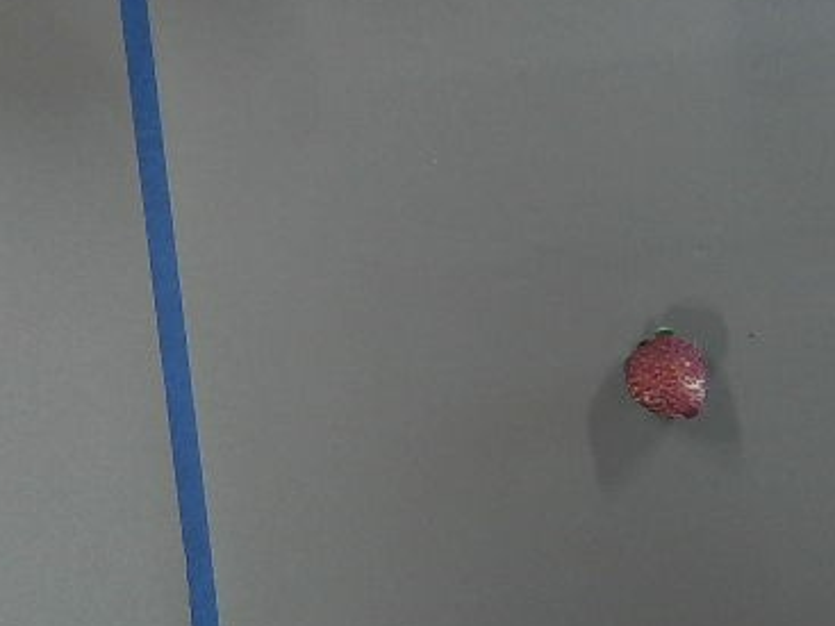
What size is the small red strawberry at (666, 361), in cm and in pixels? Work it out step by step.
Actual span: about 3.4 cm
Edges: (666, 328), (666, 417)
Span in pixels = 417 - 328 = 89 px
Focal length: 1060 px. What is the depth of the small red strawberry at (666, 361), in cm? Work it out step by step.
Depth = focal length * actual span / span in pixels = 1060 * 3.4 / 89 = 40.5 cm
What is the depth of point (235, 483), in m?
0.397
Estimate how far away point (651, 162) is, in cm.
41.3
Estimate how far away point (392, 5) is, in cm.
40.1
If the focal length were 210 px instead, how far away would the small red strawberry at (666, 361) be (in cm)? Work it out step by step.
Depth = focal length * actual span / span in pixels = 210 * 3.4 / 89 = 8.0 cm
